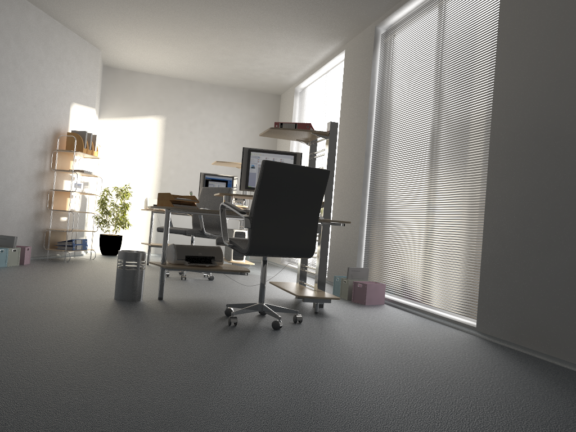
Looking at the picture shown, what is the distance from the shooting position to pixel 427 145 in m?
4.44

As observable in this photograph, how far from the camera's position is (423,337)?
3.27 metres

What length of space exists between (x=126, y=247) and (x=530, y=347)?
6.56m

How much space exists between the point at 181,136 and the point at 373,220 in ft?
14.2

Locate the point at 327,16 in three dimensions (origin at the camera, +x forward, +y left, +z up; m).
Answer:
(5.48, -0.43, 2.19)

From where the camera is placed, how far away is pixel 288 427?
1.63 metres

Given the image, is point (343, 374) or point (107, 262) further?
point (107, 262)

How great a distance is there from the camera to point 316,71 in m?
7.24

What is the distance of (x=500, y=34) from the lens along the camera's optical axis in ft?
11.6

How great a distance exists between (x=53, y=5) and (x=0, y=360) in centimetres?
503

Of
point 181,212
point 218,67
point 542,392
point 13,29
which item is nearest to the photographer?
point 542,392

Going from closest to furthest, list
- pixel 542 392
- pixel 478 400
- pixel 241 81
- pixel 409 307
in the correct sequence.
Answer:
pixel 478 400
pixel 542 392
pixel 409 307
pixel 241 81

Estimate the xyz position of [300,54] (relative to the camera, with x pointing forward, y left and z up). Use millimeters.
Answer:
(6763, -164, 2185)

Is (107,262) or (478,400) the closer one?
(478,400)

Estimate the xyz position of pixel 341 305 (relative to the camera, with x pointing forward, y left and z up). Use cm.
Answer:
(438, -47, -79)

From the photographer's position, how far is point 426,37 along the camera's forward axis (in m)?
4.61

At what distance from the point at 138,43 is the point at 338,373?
5.94 metres

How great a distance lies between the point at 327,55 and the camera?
6.72 meters

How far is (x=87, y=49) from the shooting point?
694cm

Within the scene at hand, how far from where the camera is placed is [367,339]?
3.08 metres

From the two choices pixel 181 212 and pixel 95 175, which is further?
pixel 95 175

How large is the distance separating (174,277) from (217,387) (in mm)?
3611

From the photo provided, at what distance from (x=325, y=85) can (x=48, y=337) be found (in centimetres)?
545
